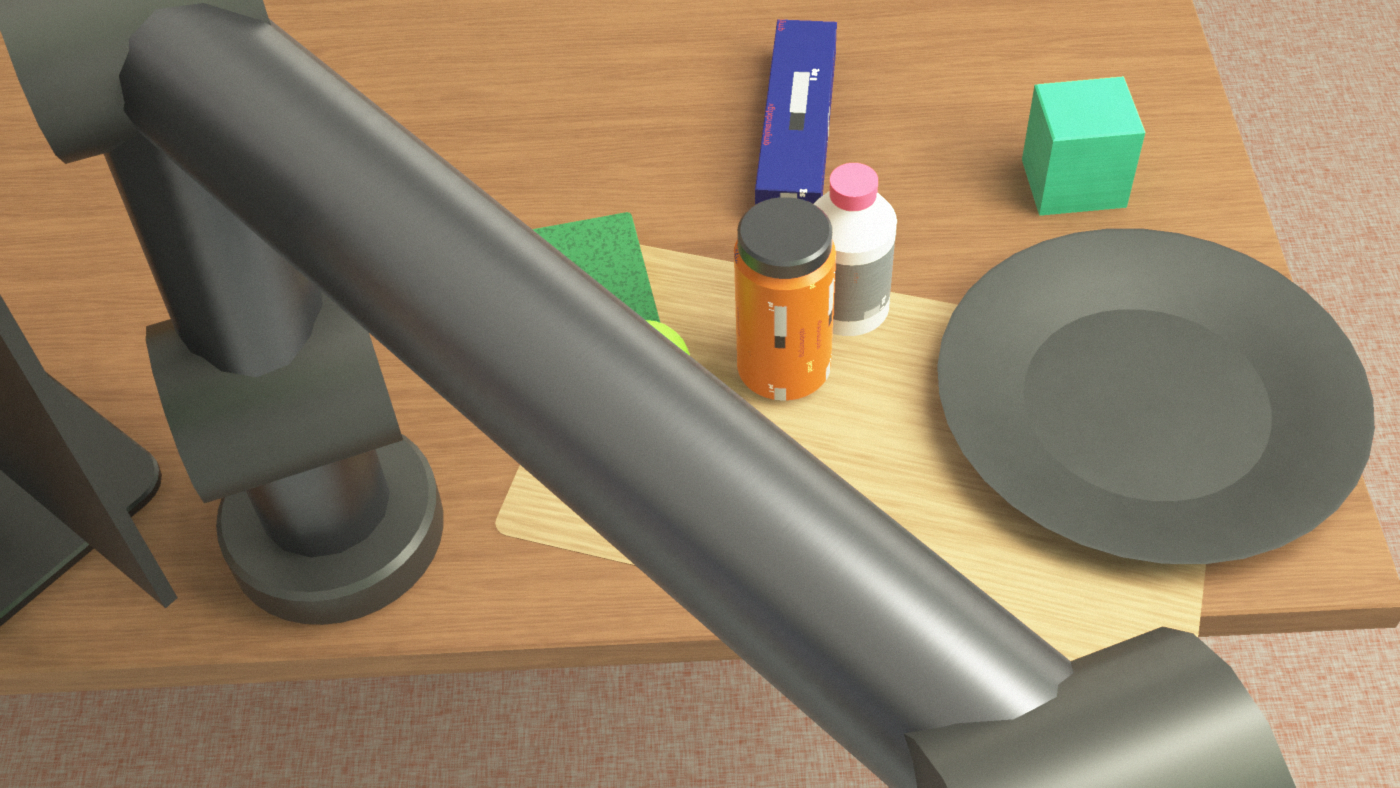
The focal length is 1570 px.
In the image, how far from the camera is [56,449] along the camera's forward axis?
0.715 meters

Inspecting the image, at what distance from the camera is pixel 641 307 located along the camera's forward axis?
3.430 ft

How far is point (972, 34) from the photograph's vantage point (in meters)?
1.243

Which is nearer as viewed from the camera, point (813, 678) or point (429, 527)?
point (813, 678)

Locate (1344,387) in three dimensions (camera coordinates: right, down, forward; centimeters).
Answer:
(40.6, -0.4, 99.0)

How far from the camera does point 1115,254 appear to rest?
3.507 ft

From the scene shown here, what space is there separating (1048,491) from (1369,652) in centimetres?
105.2

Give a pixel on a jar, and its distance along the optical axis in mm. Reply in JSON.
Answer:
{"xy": [784, 297], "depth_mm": 937}

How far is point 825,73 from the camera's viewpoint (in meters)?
1.169

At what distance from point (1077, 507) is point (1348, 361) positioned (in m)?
0.210

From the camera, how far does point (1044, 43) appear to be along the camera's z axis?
1.233m

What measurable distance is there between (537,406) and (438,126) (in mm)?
644

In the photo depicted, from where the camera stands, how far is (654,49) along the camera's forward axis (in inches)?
49.05

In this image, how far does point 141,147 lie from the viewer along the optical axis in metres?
0.729

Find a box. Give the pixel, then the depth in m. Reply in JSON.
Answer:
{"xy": [797, 111], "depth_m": 1.145}

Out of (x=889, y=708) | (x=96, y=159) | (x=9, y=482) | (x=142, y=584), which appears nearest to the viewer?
(x=889, y=708)

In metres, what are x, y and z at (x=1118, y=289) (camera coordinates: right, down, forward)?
(0.283, -0.071, 1.061)

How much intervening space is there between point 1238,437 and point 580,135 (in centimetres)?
52.3

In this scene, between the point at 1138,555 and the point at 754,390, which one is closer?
the point at 1138,555
